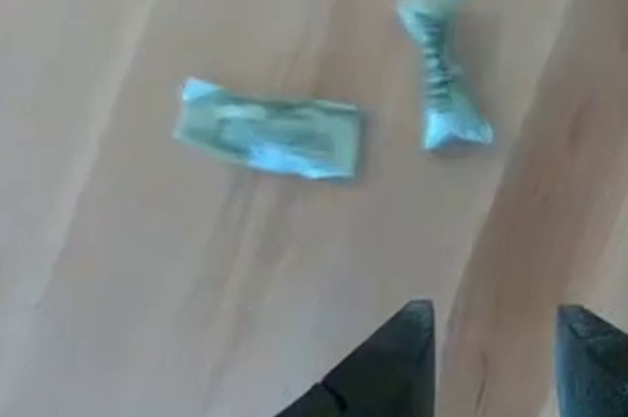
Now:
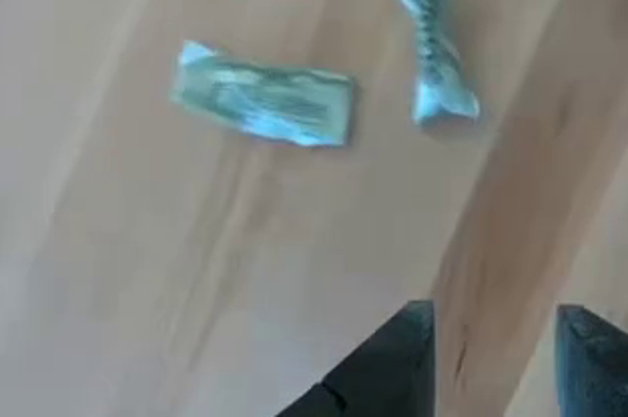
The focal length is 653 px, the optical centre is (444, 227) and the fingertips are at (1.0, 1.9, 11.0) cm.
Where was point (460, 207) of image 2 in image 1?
[475, 233]
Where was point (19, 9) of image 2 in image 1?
[12, 52]
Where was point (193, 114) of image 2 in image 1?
[198, 151]
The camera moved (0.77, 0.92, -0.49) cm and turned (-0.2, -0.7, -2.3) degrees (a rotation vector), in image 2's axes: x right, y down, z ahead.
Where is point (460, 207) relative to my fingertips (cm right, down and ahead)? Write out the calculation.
Match in image 1: (475, 233)
Lens distortion: small
With the camera's turn undone = (475, 233) rotated by (0.2, 0.7, 2.3) degrees = (483, 232)
Parallax in y = 232 - 207 = 25 px
Pixels from centre = 232 - 227 = 5 px
Depth = (focal length * move down - pixels from centre * move ahead) / parallax = (653 * 0.92 - 5 * (-0.49)) / 25 = (600.76 - (-2.45)) / 25 = 603.21 / 25 = 24.1 cm
Right of the camera = (x - centre x) * depth / focal length = (460 - 444) * 24.1 / 653 = 0.6 cm
Down from the camera = (y - centre y) * depth / focal length = (207 - 227) * 24.1 / 653 = -0.7 cm
Offset = (right, down, depth) - fingertips = (0.6, -0.7, 24.1) - (1.0, 1.9, 11.0) = (-0.4, -2.6, 13.1) cm
Would closing now pinch that exact spot? no
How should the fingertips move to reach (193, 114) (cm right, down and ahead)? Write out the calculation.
Match in image 1: (198, 151)
Lens distortion: small
With the camera's turn undone = (198, 151) rotated by (0.2, 0.7, 2.3) degrees = (210, 139)
Parallax in y = 139 - 114 = 25 px
Pixels from centre = 139 - 227 = -88 px
Depth = (focal length * move down - pixels from centre * move ahead) / parallax = (653 * 0.92 - (-88) * (-0.49)) / 25 = (600.76 - 43.12) / 25 = 557.64 / 25 = 22.3 cm
Right of the camera = (x - centre x) * depth / focal length = (193 - 444) * 22.3 / 653 = -8.6 cm
Down from the camera = (y - centre y) * depth / focal length = (114 - 227) * 22.3 / 653 = -3.9 cm
Offset = (right, down, depth) - fingertips = (-8.6, -3.9, 22.3) - (1.0, 1.9, 11.0) = (-9.6, -5.8, 11.3) cm
Would closing now pinch that exact spot? no
